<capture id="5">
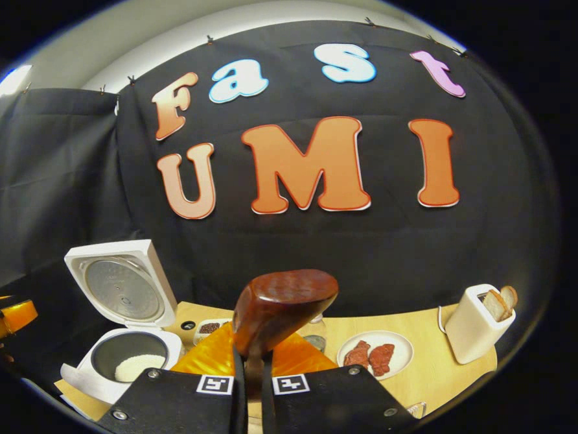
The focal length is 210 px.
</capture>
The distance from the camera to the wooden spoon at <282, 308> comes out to 0.064 m.
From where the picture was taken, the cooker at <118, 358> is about 0.296 m away.
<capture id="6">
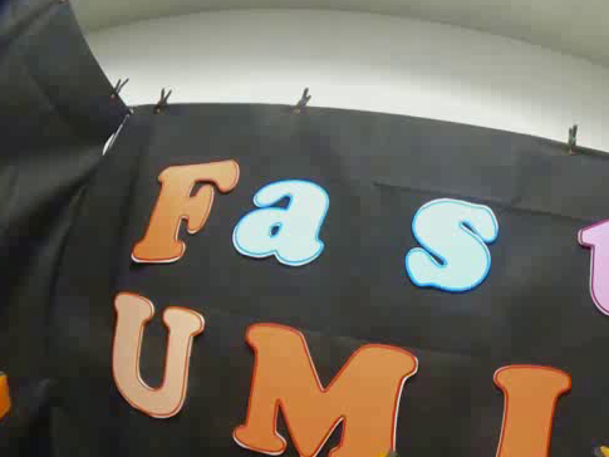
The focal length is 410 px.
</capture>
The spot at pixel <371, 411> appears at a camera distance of 0.723 m.
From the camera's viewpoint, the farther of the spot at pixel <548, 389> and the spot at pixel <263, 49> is the spot at pixel <263, 49>.
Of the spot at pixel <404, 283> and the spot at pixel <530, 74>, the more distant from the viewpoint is the spot at pixel <530, 74>.
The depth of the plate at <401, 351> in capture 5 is 0.373 m.
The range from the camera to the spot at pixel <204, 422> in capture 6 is 0.784 m.
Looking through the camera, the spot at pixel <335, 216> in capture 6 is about 0.931 m away.
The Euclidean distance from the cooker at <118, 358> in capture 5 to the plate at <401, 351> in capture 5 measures 0.763 m.
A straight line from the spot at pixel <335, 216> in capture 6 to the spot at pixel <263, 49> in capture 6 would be 1.579 m long.
